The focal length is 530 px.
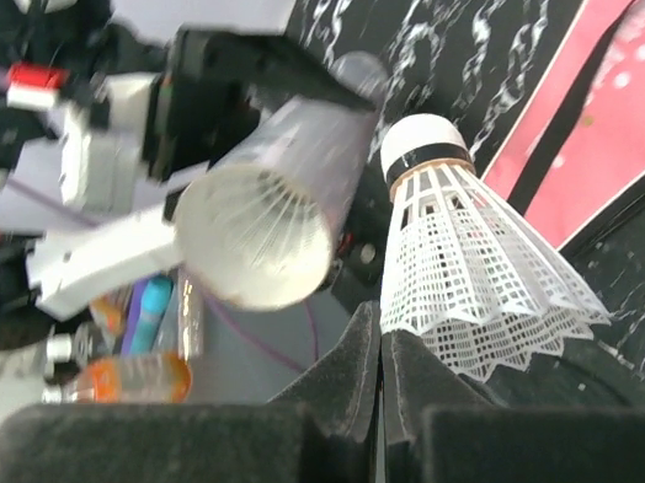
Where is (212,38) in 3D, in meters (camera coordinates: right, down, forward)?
(-0.056, -0.104, 0.281)

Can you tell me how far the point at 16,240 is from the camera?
0.539m

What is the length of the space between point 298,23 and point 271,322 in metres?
0.407

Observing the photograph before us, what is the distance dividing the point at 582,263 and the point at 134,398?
677mm

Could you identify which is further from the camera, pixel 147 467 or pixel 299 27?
pixel 299 27

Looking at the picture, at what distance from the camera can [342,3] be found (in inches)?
25.91

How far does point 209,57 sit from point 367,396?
0.245 meters

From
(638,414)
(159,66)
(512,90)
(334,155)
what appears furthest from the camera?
(512,90)

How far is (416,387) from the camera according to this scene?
0.273ft

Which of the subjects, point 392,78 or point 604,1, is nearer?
point 604,1

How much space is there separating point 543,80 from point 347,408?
0.424 metres

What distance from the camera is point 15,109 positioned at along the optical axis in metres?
0.335

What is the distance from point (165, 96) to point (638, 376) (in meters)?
0.378

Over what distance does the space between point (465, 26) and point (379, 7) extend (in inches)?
5.27

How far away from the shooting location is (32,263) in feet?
1.738

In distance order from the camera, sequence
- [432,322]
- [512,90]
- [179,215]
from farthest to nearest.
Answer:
[512,90] → [179,215] → [432,322]

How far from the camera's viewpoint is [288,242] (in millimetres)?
236

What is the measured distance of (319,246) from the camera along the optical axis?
0.746 feet

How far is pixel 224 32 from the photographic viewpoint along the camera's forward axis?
0.289 m

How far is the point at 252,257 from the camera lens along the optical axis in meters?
0.236

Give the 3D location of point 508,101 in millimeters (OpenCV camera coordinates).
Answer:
(171, -129, 471)

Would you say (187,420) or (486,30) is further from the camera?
(486,30)

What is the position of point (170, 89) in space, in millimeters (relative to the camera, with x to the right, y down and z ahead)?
(-80, -82, 297)
